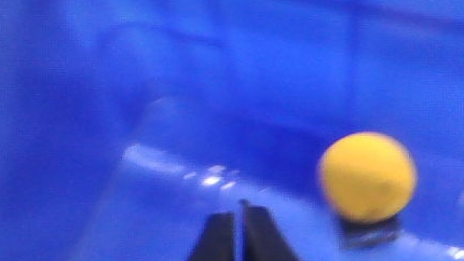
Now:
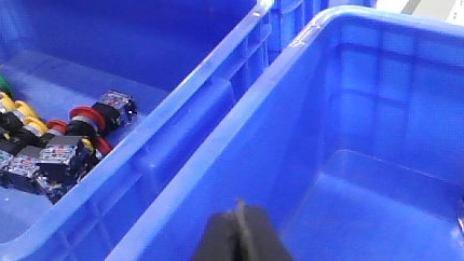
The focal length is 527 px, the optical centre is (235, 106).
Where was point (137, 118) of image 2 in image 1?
out of view
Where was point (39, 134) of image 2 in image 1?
out of view
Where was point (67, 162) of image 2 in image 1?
out of view
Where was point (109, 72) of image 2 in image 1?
out of view
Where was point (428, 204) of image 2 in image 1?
[286, 180]
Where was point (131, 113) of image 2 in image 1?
out of view
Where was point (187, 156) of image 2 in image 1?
out of view
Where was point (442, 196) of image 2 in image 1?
[306, 164]
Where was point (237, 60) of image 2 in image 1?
out of view
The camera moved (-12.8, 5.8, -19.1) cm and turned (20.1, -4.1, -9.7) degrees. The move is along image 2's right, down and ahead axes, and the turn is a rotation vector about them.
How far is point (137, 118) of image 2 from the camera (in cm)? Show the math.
In image 1: out of view, so can't triangulate
Depth by eye ≈ 55.6 cm
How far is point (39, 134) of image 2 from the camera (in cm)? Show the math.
In image 1: out of view, so can't triangulate
Depth by eye ≈ 52.4 cm
